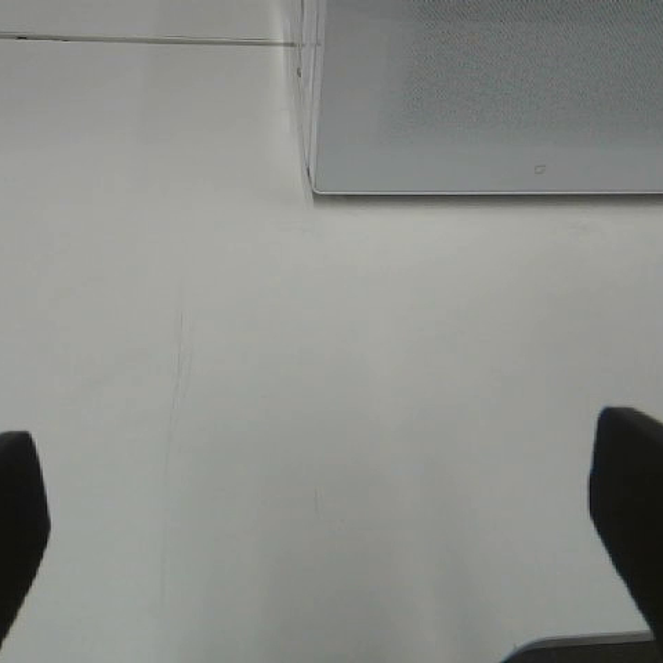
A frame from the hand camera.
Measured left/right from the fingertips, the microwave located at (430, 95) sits 80 mm right.
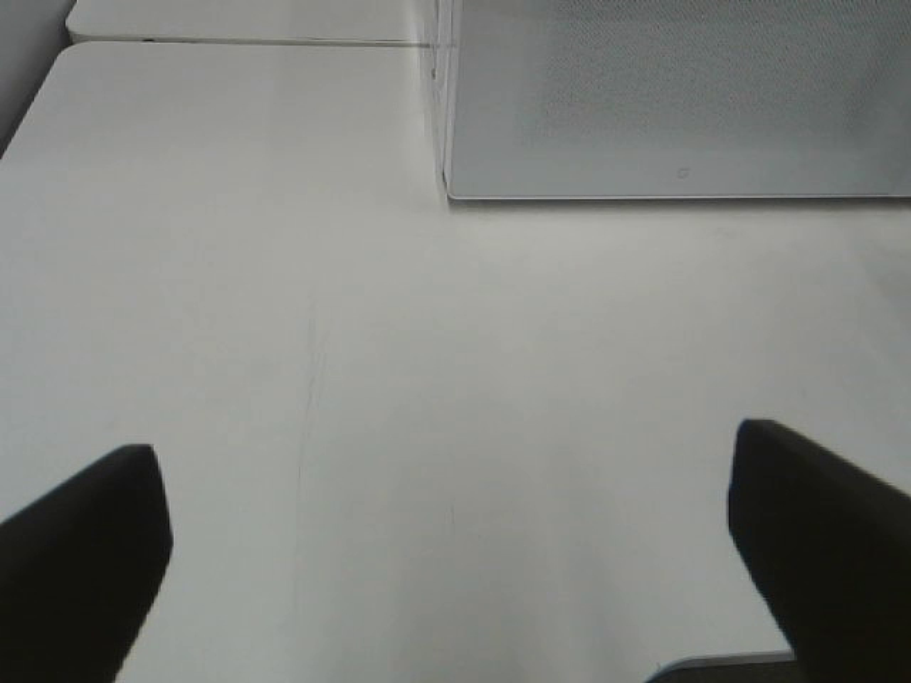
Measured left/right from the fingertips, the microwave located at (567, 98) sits 83 mm right.
